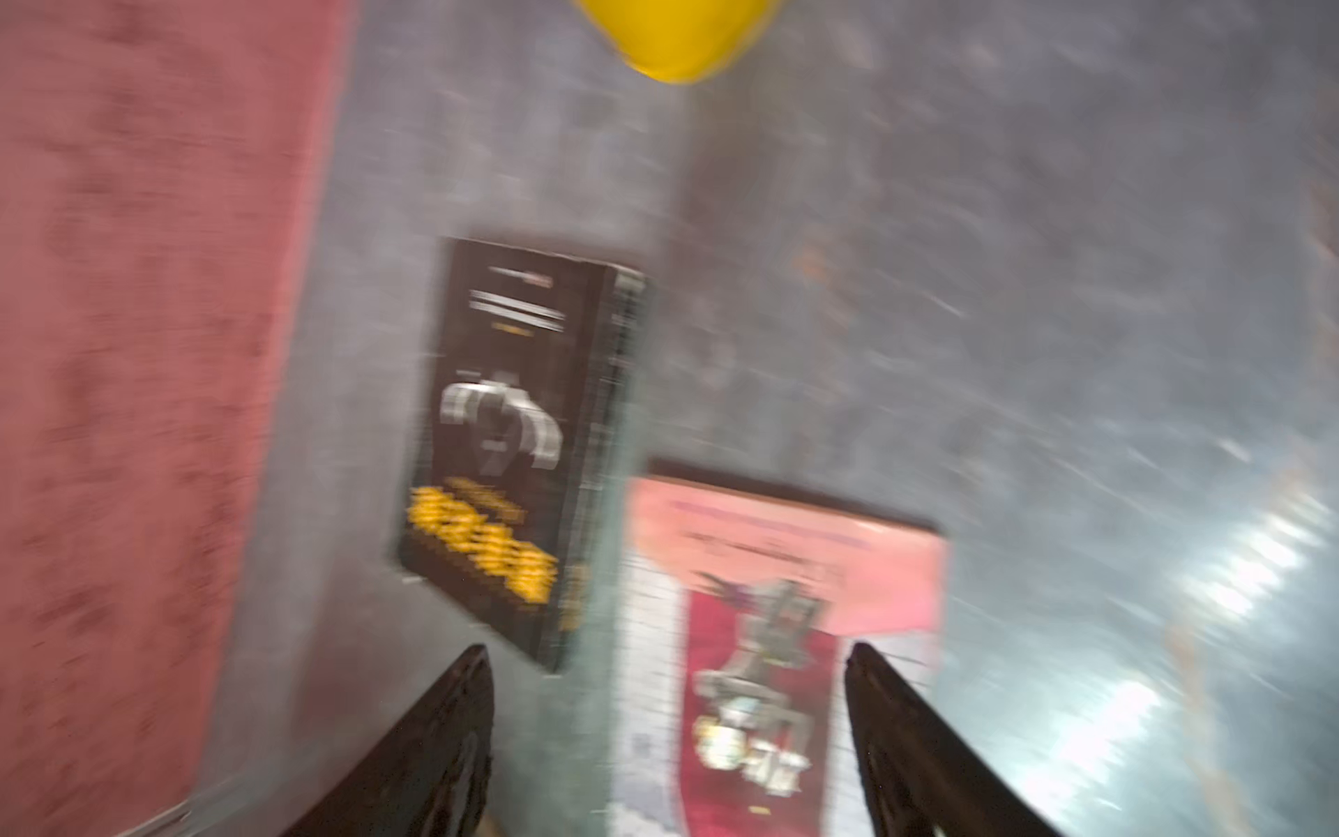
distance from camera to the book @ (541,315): 26.2 cm
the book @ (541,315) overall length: 20.9 cm
